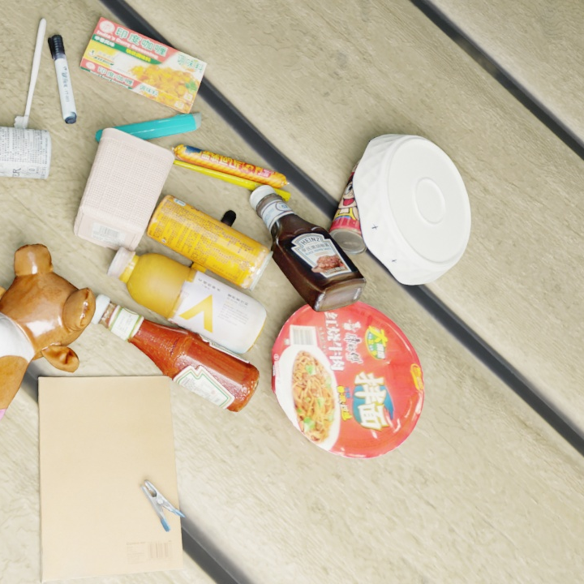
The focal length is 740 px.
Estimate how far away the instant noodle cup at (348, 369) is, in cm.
88.3
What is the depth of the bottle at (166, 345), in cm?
84.4
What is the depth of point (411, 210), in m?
0.958
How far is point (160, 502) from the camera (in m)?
0.774
